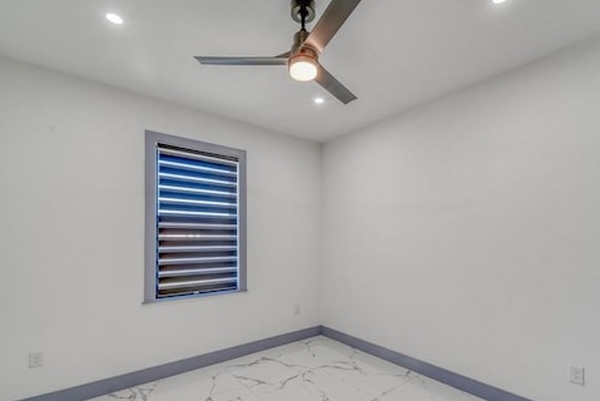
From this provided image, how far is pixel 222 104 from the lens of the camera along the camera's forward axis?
3.22 meters

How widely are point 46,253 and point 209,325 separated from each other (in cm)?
155

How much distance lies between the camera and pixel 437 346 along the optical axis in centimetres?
273

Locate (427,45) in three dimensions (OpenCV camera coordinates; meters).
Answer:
(0.93, -1.11, 2.22)

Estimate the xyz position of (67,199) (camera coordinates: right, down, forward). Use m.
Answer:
(-1.89, 0.01, 2.63)

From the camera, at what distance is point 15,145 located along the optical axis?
2.49 metres

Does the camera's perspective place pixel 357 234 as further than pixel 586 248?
Yes

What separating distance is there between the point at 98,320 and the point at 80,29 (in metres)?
2.22

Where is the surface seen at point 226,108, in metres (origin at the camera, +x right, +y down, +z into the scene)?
(-0.75, -0.94, 3.31)

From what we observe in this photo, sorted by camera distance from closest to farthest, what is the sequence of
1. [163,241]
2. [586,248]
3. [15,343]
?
[586,248] → [15,343] → [163,241]

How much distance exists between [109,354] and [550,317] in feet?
11.7

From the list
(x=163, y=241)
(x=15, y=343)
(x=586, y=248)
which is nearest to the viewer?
(x=586, y=248)

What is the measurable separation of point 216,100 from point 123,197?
4.12 feet

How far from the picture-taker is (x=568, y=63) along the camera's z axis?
2155 mm

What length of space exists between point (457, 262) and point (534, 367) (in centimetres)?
94

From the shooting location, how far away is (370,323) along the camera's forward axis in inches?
134

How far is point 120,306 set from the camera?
277cm

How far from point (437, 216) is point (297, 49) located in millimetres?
2006

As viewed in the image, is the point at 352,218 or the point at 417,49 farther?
the point at 352,218

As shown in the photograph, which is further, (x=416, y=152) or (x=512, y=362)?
(x=416, y=152)

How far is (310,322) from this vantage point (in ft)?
13.2

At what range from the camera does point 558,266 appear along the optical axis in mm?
2069

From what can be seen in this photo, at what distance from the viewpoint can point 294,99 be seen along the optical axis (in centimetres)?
307
